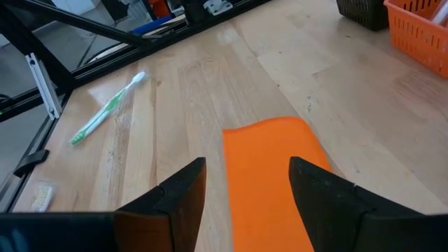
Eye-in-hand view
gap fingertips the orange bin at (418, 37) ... 10 inches
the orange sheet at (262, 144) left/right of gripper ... right
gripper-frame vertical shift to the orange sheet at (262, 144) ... down: 2 inches
